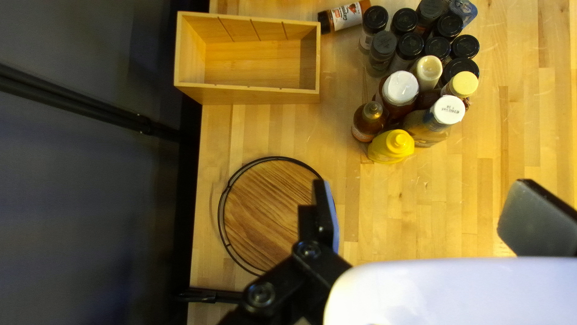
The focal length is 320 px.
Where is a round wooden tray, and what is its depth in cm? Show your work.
Position in the image: (269, 187)
Edge pixels: (240, 265), (282, 156)
Size in the image = sqrt((282 - 240)**2 + (265 - 156)**2) = 117 px
Real size ~ 24.1 cm
Distance = focal length * real size / size in the image = 320 * 24.1 / 117 = 65.9 cm
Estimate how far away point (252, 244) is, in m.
0.65
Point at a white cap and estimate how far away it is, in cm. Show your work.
Position in the image: (401, 85)
Edge pixels: (390, 103), (411, 73)
Size in the image = sqrt((411 - 390)**2 + (103 - 73)**2) = 37 px
Real size ~ 5.8 cm
Distance = focal length * real size / size in the image = 320 * 5.8 / 37 = 50.2 cm
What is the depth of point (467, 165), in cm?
62.6
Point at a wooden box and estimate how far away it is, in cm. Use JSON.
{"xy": [247, 60], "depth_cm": 70.1}
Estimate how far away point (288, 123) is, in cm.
68.6
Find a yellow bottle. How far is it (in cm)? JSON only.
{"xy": [391, 146], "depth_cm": 51.6}
